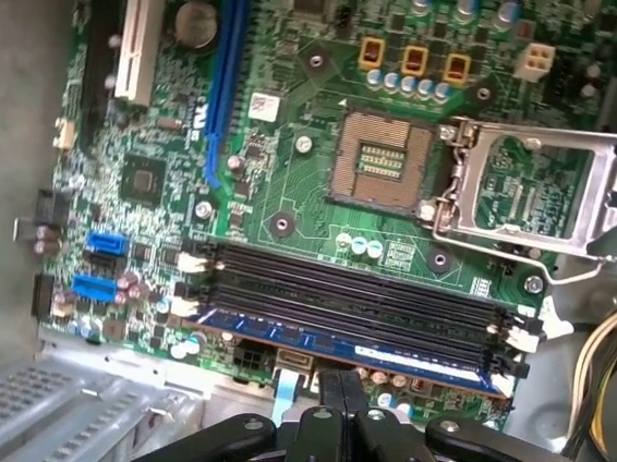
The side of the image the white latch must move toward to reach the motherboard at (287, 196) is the left.
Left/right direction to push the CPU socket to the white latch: right.
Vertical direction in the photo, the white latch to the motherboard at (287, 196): up.
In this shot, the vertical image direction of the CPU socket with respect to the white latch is up.
